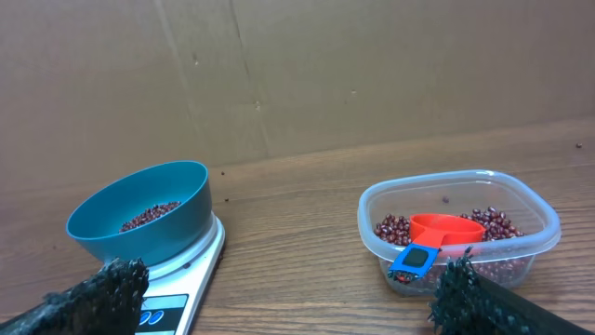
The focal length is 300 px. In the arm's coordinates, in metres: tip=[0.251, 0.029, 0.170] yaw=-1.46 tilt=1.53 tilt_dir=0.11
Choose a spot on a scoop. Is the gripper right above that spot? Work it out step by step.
Scoop: at (439, 229)
Where the gripper would land: below the picture
Offset right in the picture ≈ 0.109 m
Offset up in the picture ≈ 0.152 m
Picture right, in the arm's axes = (cos(yaw), sin(yaw)) = (cos(-1.46), sin(-1.46)) = (0.111, -0.994)
Picture up, in the arm's axes = (-sin(yaw), cos(yaw)) = (0.994, 0.111)
Move = offset right × picture right + offset up × picture up = 0.109 × (0.111, -0.994) + 0.152 × (0.994, 0.111) = (0.163, -0.091) m
New position = tip + move = (0.251, 0.029) + (0.163, -0.091) = (0.414, -0.062) m
Distance to move = √(0.163² + (-0.091)²) = 0.187 m
Lined up (within 0.02 m)? 0.187 ≥ 0.02, so no
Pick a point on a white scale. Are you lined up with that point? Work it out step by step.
White scale: at (180, 275)
Where the gripper would land: below the picture
Offset right in the picture ≈ -0.166 m
Offset up in the picture ≈ 0.180 m
Picture right, in the arm's axes = (cos(yaw), sin(yaw)) = (cos(-1.46), sin(-1.46)) = (0.111, -0.994)
Picture up, in the arm's axes = (-sin(yaw), cos(yaw)) = (0.994, 0.111)
Move = offset right × picture right + offset up × picture up = -0.166 × (0.111, -0.994) + 0.180 × (0.994, 0.111) = (0.160, 0.185) m
New position = tip + move = (0.251, 0.029) + (0.160, 0.185) = (0.411, 0.214) m
Distance to move = √(0.160² + 0.185²) = 0.245 m
Lined up (within 0.02 m)? 0.245 ≥ 0.02, so no
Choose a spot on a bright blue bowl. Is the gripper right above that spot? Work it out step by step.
Bright blue bowl: at (172, 181)
Where the gripper would land: below the picture
Offset right in the picture ≈ -0.209 m
Offset up in the picture ≈ 0.320 m
Picture right, in the arm's axes = (cos(yaw), sin(yaw)) = (cos(-1.46), sin(-1.46)) = (0.111, -0.994)
Picture up, in the arm's axes = (-sin(yaw), cos(yaw)) = (0.994, 0.111)
Move = offset right × picture right + offset up × picture up = -0.209 × (0.111, -0.994) + 0.320 × (0.994, 0.111) = (0.295, 0.243) m
New position = tip + move = (0.251, 0.029) + (0.295, 0.243) = (0.546, 0.272) m
Distance to move = √(0.295² + 0.243²) = 0.382 m
Lined up (within 0.02 m)? 0.382 ≥ 0.02, so no
